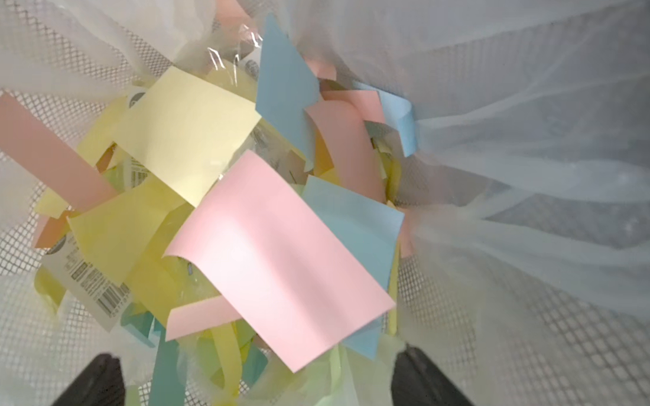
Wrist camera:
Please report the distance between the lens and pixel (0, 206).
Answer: 14.2 centimetres.
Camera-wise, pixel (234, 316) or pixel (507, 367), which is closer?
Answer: Pixel (507, 367).
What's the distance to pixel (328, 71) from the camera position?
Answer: 23.1 centimetres.
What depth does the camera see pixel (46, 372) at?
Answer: 15.7 centimetres.
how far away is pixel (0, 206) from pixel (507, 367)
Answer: 18.9 centimetres.
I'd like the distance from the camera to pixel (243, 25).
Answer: 18.2 centimetres.
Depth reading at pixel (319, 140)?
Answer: 22.3 centimetres.
